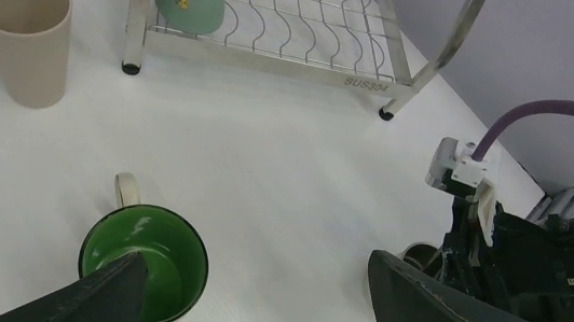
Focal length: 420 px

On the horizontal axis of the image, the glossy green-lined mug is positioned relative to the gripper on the left.
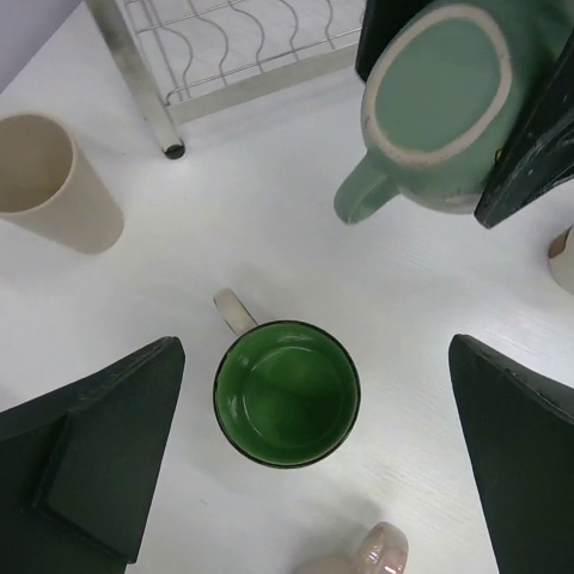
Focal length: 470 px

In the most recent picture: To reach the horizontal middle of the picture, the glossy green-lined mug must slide left.
